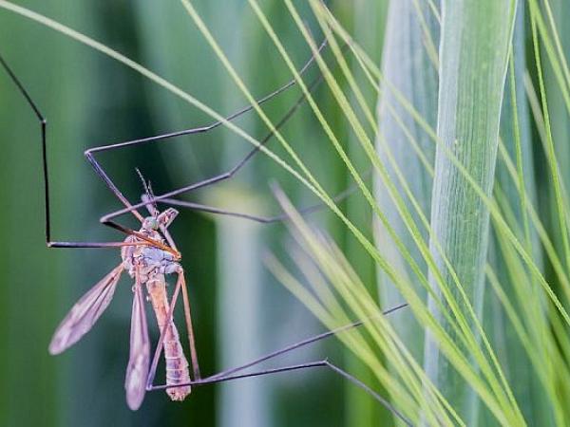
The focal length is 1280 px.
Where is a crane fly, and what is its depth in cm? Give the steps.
Pixel: (154, 287)
Endpoints: (131, 408), (148, 205)
Apparent size = sqrt((148 - 131)^2 + (408 - 205)^2) = 204 px
Physical size: about 2.0 cm
Depth = focal length * physical size / apparent size = 1280 * 2.0 / 204 = 12.5 cm
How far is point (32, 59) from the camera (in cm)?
13.6
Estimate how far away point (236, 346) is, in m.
0.13
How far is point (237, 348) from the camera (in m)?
0.13
